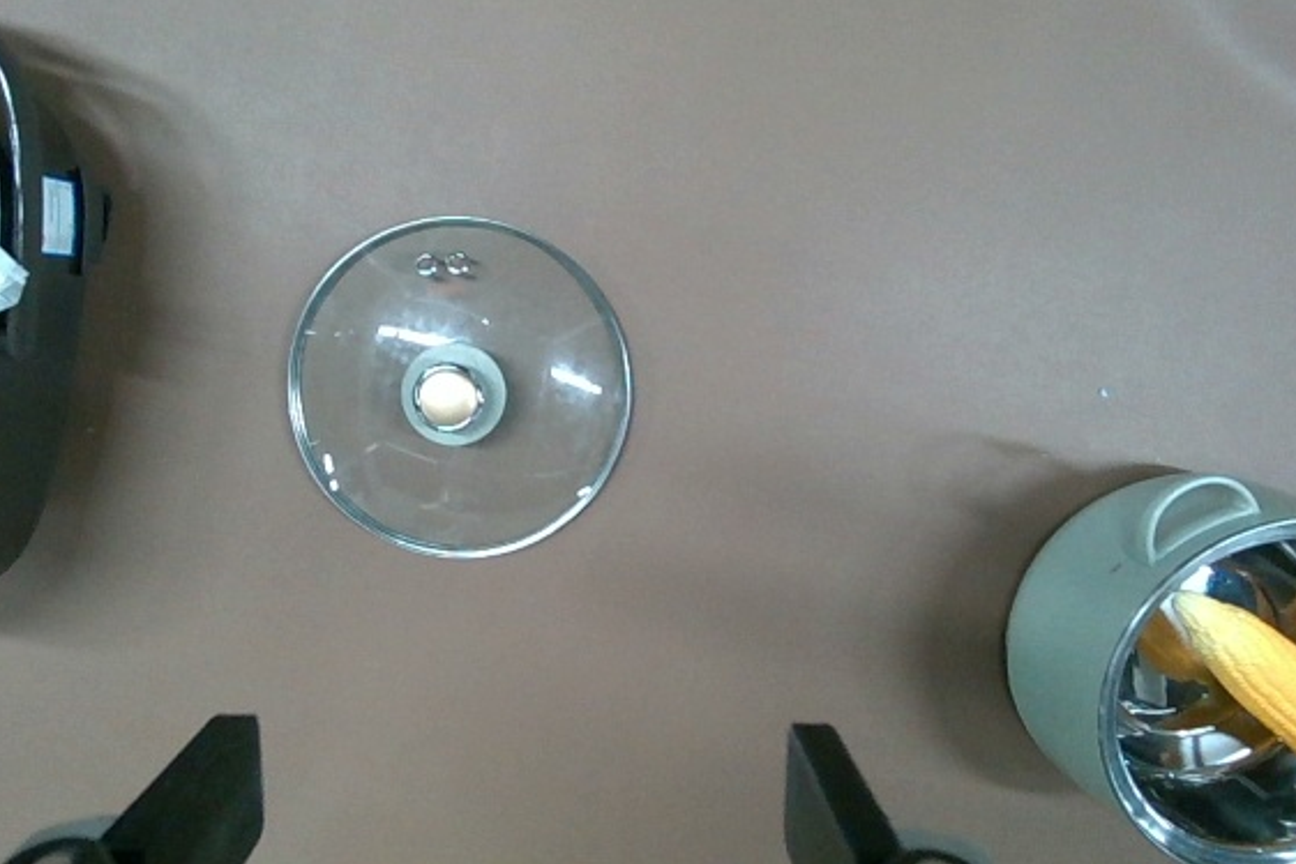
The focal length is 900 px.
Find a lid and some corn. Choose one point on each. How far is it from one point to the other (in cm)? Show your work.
Lid: pixel (460, 367), depth ~ 58.8 cm
Corn: pixel (1253, 660), depth ~ 56.3 cm
Difference in the image plane ~ 54.1 cm
Depth difference = 58.8 - 56.3 = 2.5 cm
Distance = sqrt(difference in the image plane**2 + depth difference**2) = sqrt(54.1**2 + 2.5**2) = 54.2 cm
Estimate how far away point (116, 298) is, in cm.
61.9
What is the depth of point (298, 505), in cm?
64.3
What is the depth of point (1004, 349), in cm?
64.0
